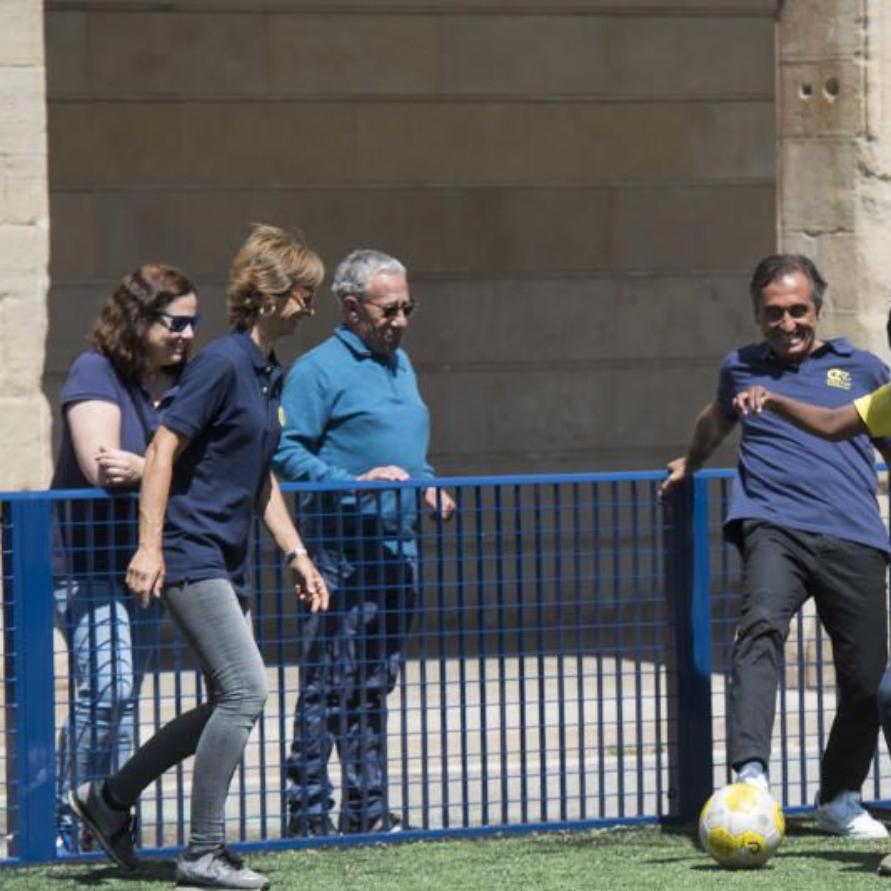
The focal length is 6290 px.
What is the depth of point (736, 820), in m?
19.656
